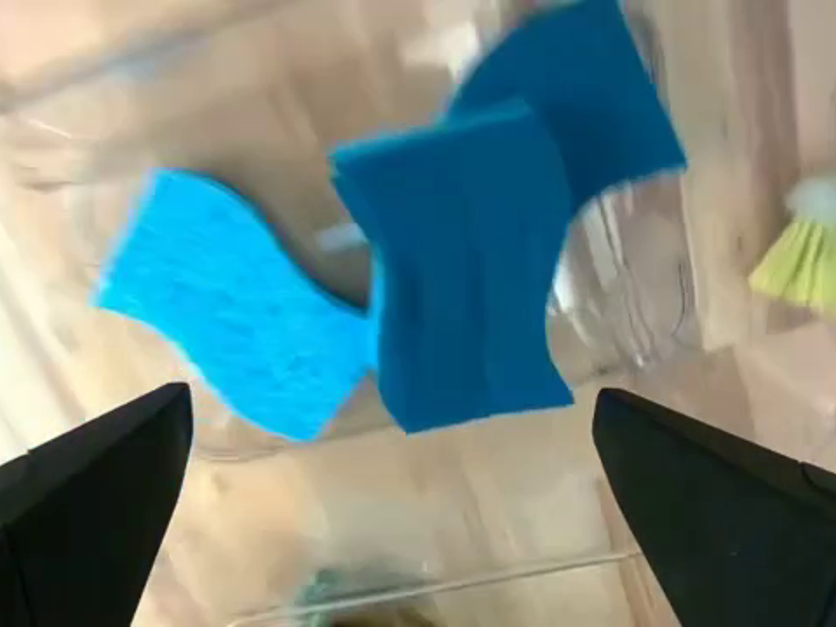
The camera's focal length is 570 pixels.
Looking at this picture, how long is the blue sponge located at (204, 279) (cm)? Write numbers in words.
ten centimetres
How much is the width of the blue sponge located at (204, 279) (cm)? Write numbers in words.
five centimetres
Guess how far the blue sponge located at (204, 279) is from the lens. (in cm) Write numbers in words.
twenty centimetres
